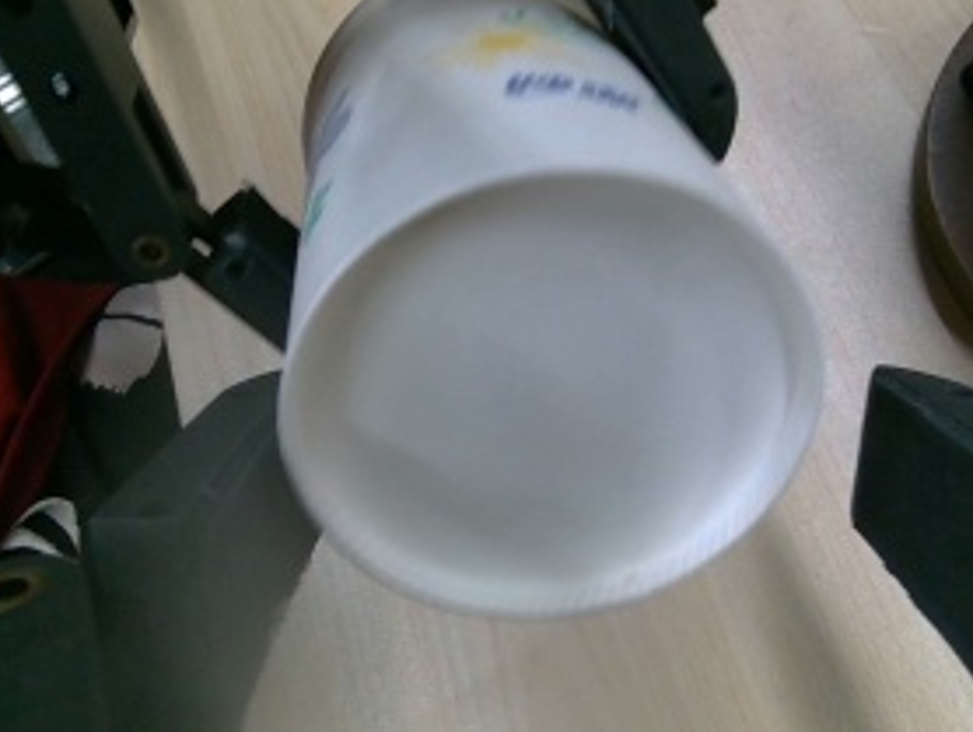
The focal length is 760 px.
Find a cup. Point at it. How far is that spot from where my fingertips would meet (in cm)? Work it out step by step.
Where the fingertips would meet: at (579, 422), depth ≈ 11.2 cm
Cup: at (551, 394), depth ≈ 8.2 cm
Forward = object depth - fingertip depth = 8.2 - 11.2 = -3.0 cm
Right of the fingertips ≈ -0.6 cm
Down from the fingertips ≈ -0.5 cm
Total distance = √(forward² + right² + down²) = √((-3.0)² + (-0.6)² + (-0.5)²) = 3.1 cm
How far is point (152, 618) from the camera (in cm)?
6.2
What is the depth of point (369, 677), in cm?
16.5
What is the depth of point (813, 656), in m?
0.142
